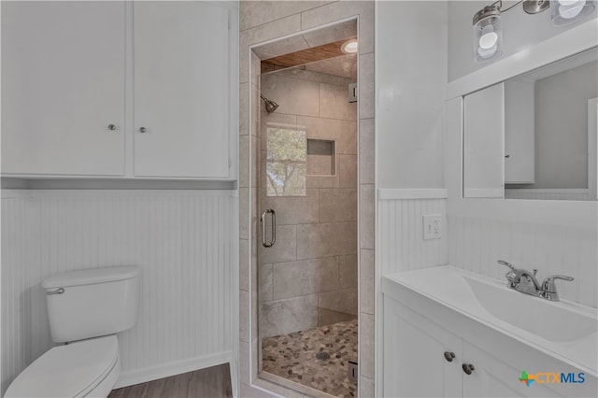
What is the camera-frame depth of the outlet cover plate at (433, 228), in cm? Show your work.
Edge pixels: (432, 214), (432, 239)
Real size parallel to the image plane ≈ 13.2 cm
Size in the image = 239 - 214 = 25 px
Focal length ≈ 270 px
Depth = focal length · real size / size in the image = 270 · 13.2 / 25 = 142.6 cm
